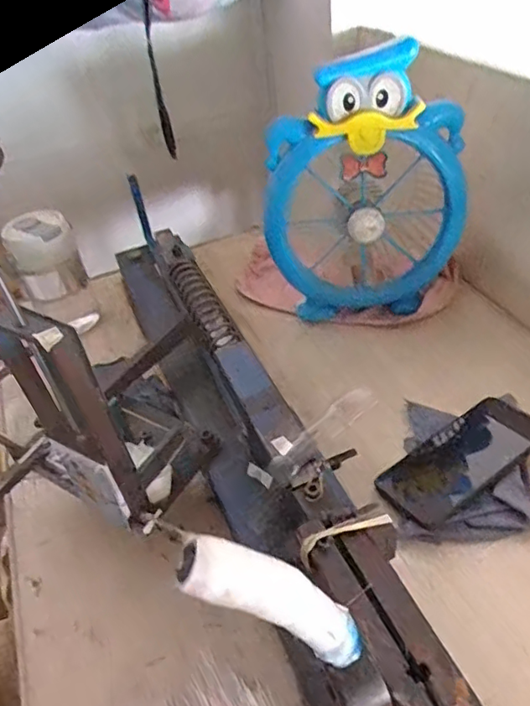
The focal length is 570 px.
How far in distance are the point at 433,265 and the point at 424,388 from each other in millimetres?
156

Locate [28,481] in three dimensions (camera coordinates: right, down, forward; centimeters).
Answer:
(-26.5, 14.4, 63.3)

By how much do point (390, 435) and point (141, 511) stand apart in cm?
25.6

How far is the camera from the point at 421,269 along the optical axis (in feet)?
2.287

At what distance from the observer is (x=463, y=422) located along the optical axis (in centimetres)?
56.5

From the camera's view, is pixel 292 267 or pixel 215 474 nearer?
pixel 215 474

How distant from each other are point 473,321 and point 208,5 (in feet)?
1.941

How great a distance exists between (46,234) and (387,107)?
0.427 meters

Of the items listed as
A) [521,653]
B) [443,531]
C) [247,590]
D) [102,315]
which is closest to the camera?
[247,590]

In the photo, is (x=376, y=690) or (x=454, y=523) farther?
(x=454, y=523)

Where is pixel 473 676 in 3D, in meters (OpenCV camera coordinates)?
(0.149, 0.232, 0.406)

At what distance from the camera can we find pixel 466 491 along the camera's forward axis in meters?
0.506

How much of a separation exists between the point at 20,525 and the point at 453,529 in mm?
419

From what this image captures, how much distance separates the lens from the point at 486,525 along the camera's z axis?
49.1 centimetres

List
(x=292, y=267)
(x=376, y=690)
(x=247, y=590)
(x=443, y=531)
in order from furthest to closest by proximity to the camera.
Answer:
(x=292, y=267) → (x=443, y=531) → (x=376, y=690) → (x=247, y=590)

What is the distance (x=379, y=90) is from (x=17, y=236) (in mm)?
461

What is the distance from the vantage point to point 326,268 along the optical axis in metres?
0.751

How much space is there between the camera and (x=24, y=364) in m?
0.413

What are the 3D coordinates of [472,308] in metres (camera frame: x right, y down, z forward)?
(0.258, -0.055, 0.704)

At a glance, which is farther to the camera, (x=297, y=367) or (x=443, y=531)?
(x=297, y=367)

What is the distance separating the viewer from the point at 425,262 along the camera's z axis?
691mm

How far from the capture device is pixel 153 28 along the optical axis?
0.679 meters

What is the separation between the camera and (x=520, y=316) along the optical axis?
67.5 cm
